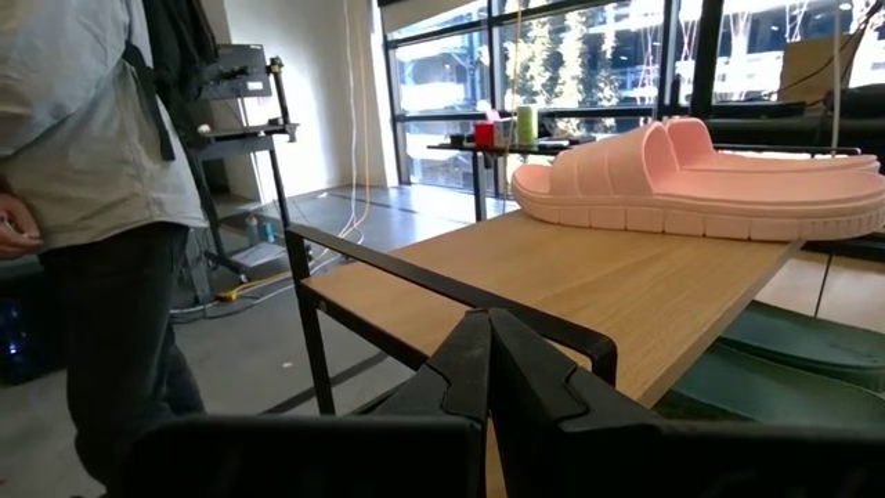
Figure out the distance from the fingertips to the pink slide at (616, 186).
a) 21.6 centimetres
b) 12.9 centimetres
a
The gripper must shift which way to line up with the sage green rubber slide at (834, 350), left or right?
a) right
b) left
a
How far is the sage green rubber slide at (834, 350) beyond where the jaws currently end, along the gripper axis?
a) 21.3 centimetres
b) 36.8 centimetres
a
